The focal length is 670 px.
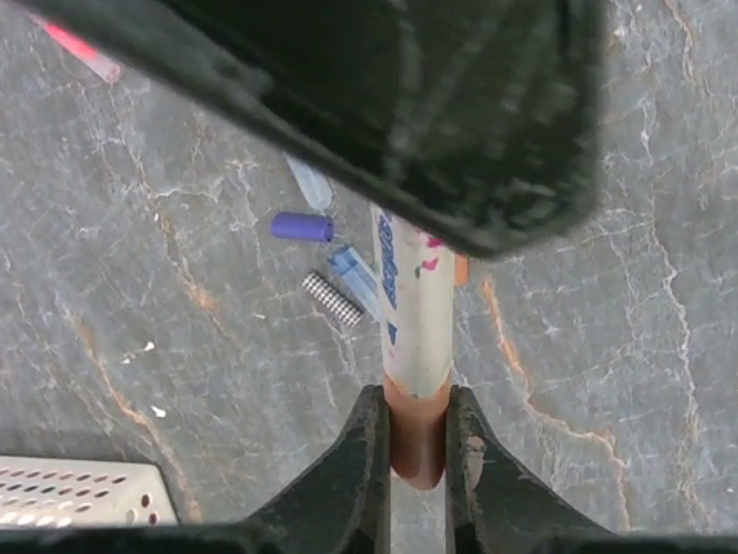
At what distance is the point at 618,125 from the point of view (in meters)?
0.277

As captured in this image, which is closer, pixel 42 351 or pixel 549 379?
pixel 549 379

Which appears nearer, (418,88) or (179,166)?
(418,88)

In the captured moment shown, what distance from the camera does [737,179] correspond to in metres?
0.266

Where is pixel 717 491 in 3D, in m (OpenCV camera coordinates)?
(0.175, 0.108, 0.313)

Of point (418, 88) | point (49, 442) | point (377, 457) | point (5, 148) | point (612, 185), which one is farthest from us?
point (49, 442)

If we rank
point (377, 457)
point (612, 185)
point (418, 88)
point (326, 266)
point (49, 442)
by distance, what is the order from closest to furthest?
point (418, 88) → point (377, 457) → point (612, 185) → point (326, 266) → point (49, 442)

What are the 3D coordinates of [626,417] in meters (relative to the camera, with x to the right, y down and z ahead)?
(0.129, 0.070, 0.319)

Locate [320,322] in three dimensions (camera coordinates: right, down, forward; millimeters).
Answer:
(-26, 25, 368)

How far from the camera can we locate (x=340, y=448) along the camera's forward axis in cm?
10.1

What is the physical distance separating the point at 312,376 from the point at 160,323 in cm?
10.1

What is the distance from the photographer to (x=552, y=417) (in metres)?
0.334

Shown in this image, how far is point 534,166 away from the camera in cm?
5.2

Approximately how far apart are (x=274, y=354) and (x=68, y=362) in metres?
0.158

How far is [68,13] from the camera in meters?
0.039

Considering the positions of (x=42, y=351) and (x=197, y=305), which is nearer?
(x=197, y=305)

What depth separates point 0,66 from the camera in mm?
389

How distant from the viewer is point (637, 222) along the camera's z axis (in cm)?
28.7

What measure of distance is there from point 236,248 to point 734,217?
24.8 cm

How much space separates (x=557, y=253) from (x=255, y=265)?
0.163m

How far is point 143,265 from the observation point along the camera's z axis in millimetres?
400

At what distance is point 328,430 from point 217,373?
7.6 cm

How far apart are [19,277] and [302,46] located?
17.86 inches
